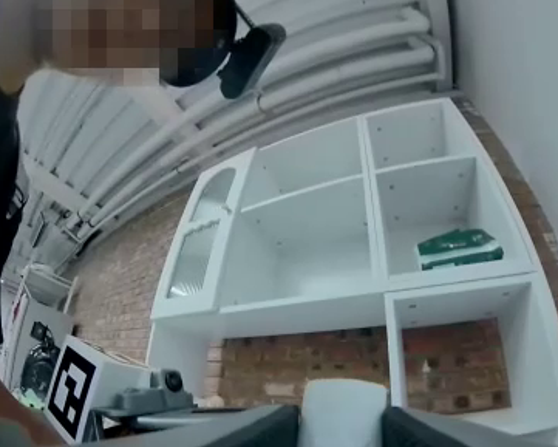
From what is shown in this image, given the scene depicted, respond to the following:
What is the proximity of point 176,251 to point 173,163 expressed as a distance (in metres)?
1.39

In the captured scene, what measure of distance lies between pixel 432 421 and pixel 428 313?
0.45 meters

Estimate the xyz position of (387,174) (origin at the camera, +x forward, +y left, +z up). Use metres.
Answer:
(0.584, -0.276, 0.142)

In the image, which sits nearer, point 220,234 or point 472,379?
point 472,379

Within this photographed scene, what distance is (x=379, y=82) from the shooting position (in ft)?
4.29

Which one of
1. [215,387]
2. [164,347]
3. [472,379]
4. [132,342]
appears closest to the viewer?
[472,379]

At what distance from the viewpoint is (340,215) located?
0.74m

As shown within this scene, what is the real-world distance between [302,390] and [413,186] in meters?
0.73

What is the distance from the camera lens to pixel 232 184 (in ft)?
2.96

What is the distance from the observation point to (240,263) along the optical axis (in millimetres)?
730

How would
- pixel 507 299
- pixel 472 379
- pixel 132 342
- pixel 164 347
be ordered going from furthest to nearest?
pixel 132 342
pixel 164 347
pixel 472 379
pixel 507 299

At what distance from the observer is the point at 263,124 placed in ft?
5.46

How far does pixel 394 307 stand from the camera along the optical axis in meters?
0.38

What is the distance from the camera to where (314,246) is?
34.89 inches

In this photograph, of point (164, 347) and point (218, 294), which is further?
point (164, 347)

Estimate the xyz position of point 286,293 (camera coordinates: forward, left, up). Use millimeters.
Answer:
(831, -22, -250)

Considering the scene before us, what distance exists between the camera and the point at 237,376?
796 millimetres

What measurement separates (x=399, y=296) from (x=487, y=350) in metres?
0.41

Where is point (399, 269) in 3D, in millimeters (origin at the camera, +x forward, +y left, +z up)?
(650, -372, -133)

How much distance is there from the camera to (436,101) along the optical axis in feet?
2.26

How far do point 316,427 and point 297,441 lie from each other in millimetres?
15

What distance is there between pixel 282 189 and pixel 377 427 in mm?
1061

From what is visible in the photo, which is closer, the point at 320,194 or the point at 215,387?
the point at 320,194
